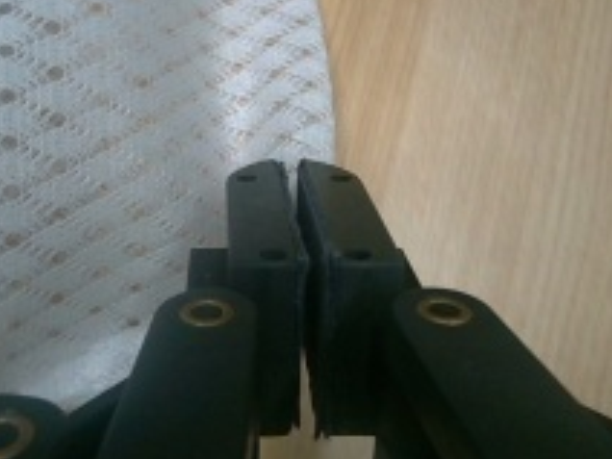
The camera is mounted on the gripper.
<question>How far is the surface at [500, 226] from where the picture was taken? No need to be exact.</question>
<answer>125 mm</answer>
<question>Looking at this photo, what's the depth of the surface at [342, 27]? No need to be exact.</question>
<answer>127 mm</answer>
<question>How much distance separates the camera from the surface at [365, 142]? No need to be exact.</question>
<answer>123 mm</answer>
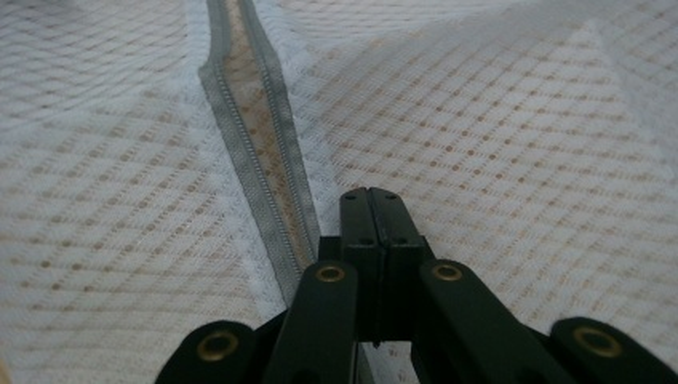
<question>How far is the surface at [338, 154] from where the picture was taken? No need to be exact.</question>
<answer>128 mm</answer>
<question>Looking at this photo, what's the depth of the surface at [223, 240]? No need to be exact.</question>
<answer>116 mm</answer>
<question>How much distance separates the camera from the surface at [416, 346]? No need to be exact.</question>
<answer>75 mm</answer>
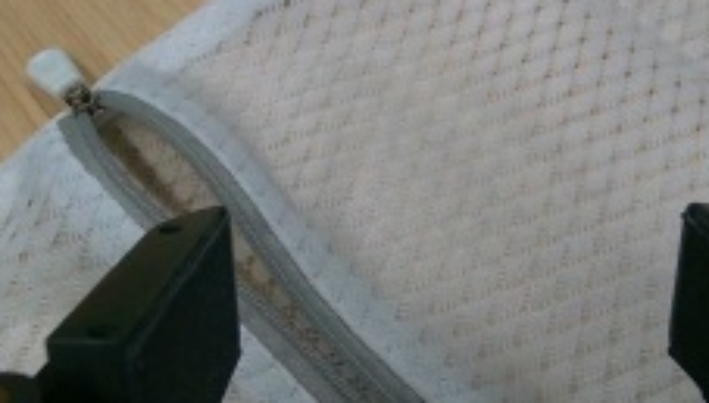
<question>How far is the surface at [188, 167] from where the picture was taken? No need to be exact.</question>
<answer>153 mm</answer>
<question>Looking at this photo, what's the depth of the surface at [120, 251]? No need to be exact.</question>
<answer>138 mm</answer>
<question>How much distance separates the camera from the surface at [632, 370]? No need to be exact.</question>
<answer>131 mm</answer>
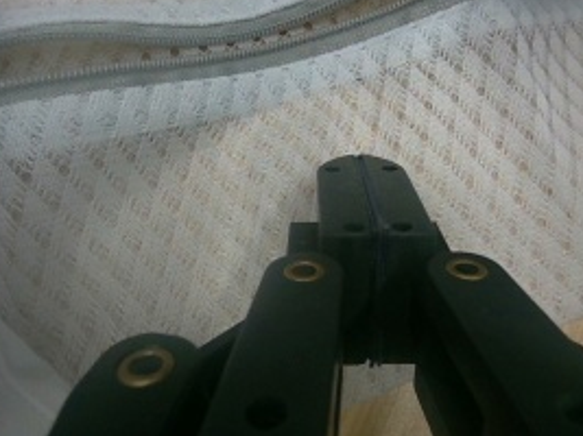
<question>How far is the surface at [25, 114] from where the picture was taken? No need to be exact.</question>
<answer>113 mm</answer>
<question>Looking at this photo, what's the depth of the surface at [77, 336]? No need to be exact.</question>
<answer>104 mm</answer>
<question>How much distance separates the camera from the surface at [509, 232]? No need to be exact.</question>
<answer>111 mm</answer>
